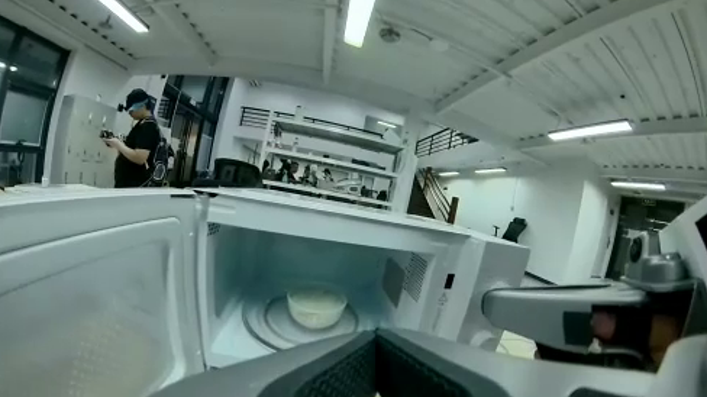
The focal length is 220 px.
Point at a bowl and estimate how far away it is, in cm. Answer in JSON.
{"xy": [315, 307], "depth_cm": 32.9}
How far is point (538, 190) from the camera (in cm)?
433.5
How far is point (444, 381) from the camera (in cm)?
6.1
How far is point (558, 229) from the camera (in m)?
3.82
